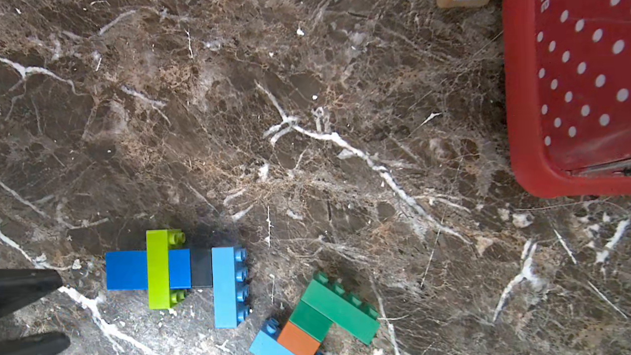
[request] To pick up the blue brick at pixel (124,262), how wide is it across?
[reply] 4 cm
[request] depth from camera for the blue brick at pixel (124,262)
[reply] 30 cm
